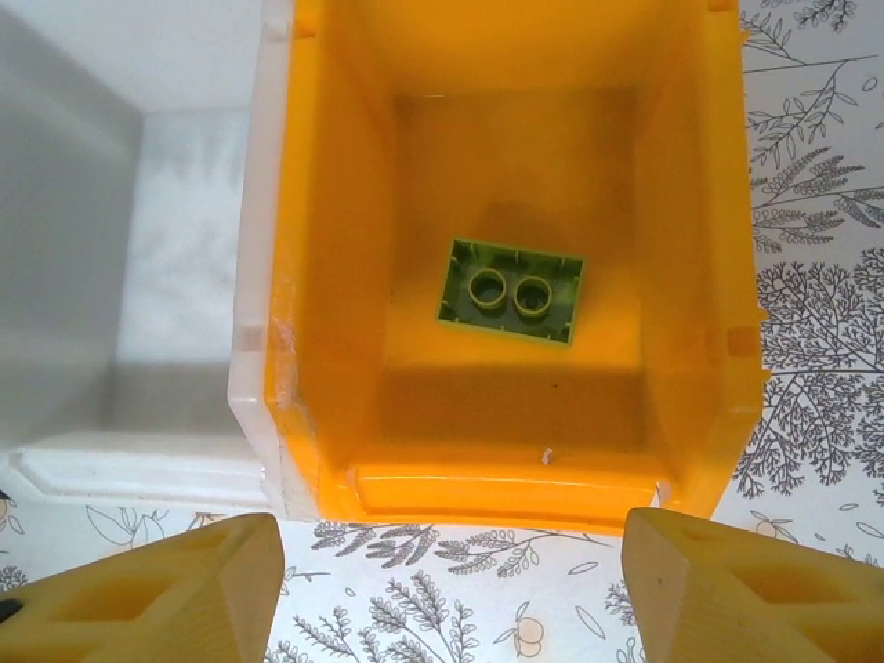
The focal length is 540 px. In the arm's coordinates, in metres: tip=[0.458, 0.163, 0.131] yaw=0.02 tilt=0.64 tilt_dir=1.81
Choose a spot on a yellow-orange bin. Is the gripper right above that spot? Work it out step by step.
Yellow-orange bin: at (333, 276)
Where the gripper would land: (488, 493)
Offset right in the image: about -0.044 m
Offset up in the image: about 0.065 m
Image right, in the arm's axes = (cos(yaw), sin(yaw)) = (cos(0.02), sin(0.02)) = (1.000, 0.020)
Image up, in the arm's axes = (-sin(yaw), cos(yaw)) = (-0.020, 1.000)
Move = offset right * image right + offset up * image up = -0.044 * (1.000, 0.020) + 0.065 * (-0.020, 1.000) = (-0.045, 0.064) m
Target = tip + move = (0.458, 0.163) + (-0.045, 0.064) = (0.413, 0.227) m
Length of the move = sqrt((-0.045)^2 + 0.064^2) = 0.078 m
Lined up (within 0.02 m)? 0.078 >= 0.02, so no
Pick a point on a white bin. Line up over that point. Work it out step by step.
White bin: at (112, 276)
Where the gripper would land: (488, 493)
Offset right in the image: about -0.167 m
Offset up in the image: about 0.088 m
Image right, in the arm's axes = (cos(yaw), sin(yaw)) = (cos(0.02), sin(0.02)) = (1.000, 0.020)
Image up, in the arm's axes = (-sin(yaw), cos(yaw)) = (-0.020, 1.000)
Move = offset right * image right + offset up * image up = -0.167 * (1.000, 0.020) + 0.088 * (-0.020, 1.000) = (-0.169, 0.085) m
Target = tip + move = (0.458, 0.163) + (-0.169, 0.085) = (0.289, 0.248) m
Length of the move = sqrt((-0.169)^2 + 0.085^2) = 0.189 m
Lined up before the move (within 0.02 m)? 0.189 >= 0.02, so no
